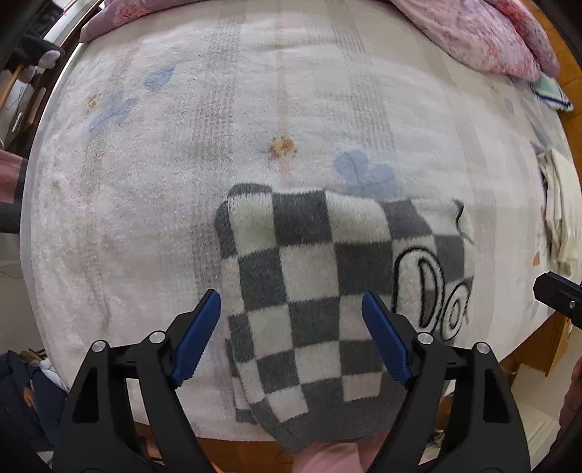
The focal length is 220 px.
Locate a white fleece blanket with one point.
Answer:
(182,164)

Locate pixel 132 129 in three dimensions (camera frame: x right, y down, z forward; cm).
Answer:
(-26.8, -17.7, 27.6)

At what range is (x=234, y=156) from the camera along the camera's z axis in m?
0.284

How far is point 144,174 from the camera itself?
27.8cm

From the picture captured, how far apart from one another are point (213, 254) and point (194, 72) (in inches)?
12.38

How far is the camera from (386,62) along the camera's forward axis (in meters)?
0.288

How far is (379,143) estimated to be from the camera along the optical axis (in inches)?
11.18

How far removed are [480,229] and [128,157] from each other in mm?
609

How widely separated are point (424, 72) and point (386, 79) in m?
0.118

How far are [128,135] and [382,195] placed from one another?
0.413 metres

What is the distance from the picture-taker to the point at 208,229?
0.930 ft

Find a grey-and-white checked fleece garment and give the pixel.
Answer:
[313,291]

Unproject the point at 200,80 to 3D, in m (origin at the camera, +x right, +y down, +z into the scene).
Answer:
(-0.151, -0.256, 0.286)

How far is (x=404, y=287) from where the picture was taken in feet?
0.677

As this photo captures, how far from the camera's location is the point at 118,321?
0.271 m

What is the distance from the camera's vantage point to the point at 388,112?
0.937 ft
